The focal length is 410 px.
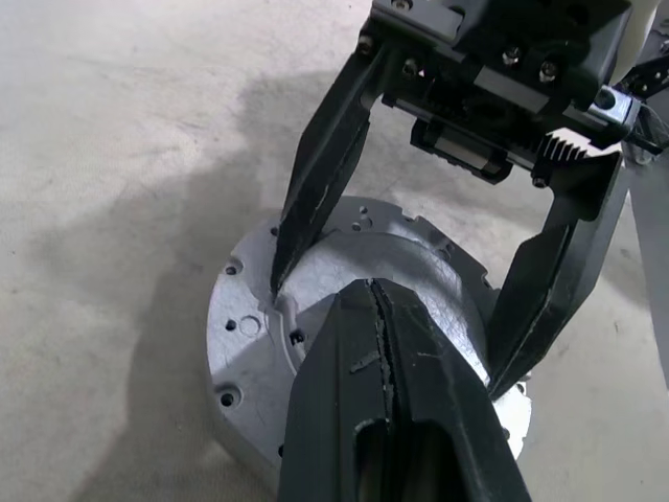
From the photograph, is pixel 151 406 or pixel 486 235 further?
pixel 486 235

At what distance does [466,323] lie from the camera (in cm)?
11.9

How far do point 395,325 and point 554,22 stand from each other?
8.2 cm

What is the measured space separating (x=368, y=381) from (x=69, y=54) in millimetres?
194

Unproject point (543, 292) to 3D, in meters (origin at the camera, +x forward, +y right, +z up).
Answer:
(0.107, 0.054, -0.010)

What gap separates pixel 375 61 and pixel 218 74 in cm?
10.3

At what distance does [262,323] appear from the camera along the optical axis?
0.109m

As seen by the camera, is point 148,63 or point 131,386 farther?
point 148,63

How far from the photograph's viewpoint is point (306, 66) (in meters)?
0.221

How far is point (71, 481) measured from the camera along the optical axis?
97 millimetres

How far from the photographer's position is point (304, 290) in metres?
0.115

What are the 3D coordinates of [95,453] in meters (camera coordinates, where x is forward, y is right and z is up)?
(0.102, -0.060, -0.050)

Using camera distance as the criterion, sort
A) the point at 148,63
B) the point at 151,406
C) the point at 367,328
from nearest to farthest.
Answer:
1. the point at 367,328
2. the point at 151,406
3. the point at 148,63

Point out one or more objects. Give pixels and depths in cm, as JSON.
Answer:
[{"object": "motor housing", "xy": [246, 335], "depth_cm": 10.6}]

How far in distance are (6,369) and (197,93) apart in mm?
129

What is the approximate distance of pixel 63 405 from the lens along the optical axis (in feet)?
0.343

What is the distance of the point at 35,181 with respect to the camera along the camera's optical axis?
0.137 m

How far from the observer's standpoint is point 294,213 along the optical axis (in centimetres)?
11.5
